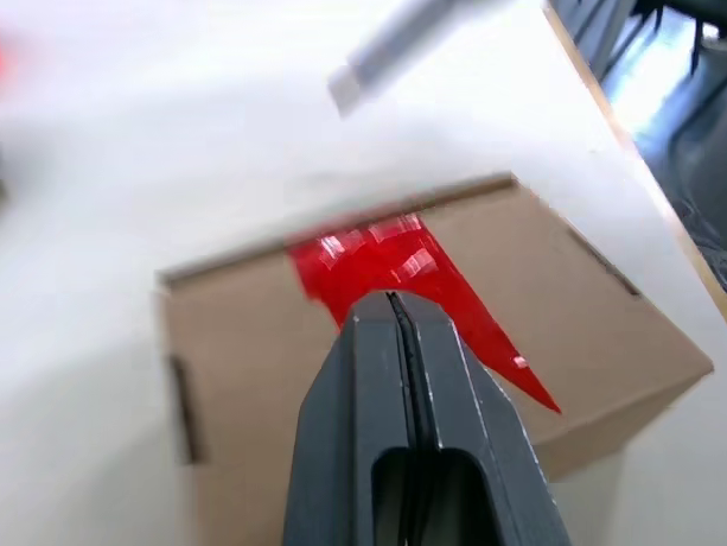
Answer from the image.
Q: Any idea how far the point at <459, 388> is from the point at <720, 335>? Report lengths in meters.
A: 0.219
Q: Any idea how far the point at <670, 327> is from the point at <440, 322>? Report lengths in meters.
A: 0.100
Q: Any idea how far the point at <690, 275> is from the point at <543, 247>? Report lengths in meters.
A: 0.136
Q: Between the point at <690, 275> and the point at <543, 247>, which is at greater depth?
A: point at <690, 275>
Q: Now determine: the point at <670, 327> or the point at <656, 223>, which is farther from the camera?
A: point at <656, 223>
